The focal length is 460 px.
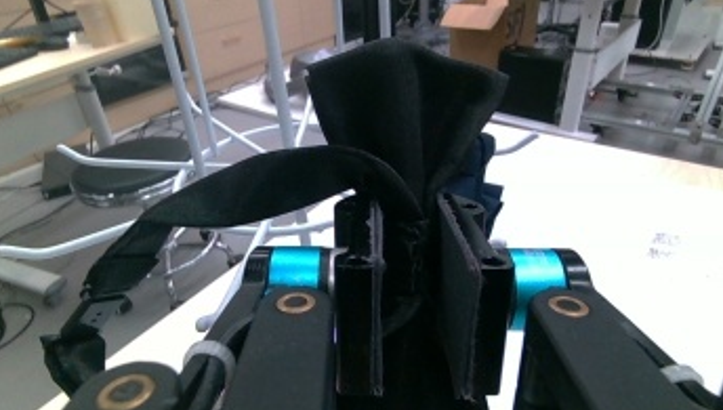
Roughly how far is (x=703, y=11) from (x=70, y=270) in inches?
155.26

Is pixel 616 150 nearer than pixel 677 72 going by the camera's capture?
Yes

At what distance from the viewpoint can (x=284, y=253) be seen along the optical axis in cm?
8.8

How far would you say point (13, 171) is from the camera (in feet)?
6.937

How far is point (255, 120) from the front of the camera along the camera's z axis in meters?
2.439

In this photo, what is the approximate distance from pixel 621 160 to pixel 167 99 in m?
2.540

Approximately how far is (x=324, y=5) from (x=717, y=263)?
3.255m

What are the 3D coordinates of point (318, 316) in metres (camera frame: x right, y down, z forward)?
(-0.006, 0.017, 0.068)

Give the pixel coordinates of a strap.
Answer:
(198, 205)

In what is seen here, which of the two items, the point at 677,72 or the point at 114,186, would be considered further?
the point at 677,72

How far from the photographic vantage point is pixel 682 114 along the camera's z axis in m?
2.095

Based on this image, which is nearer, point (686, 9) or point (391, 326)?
point (391, 326)

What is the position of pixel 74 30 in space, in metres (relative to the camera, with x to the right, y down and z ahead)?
(-0.932, -0.566, 1.478)

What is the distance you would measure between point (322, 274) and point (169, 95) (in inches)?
112.00

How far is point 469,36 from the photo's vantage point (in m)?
2.133

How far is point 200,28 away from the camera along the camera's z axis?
2597 millimetres

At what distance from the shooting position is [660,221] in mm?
488

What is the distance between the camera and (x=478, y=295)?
0.250 feet
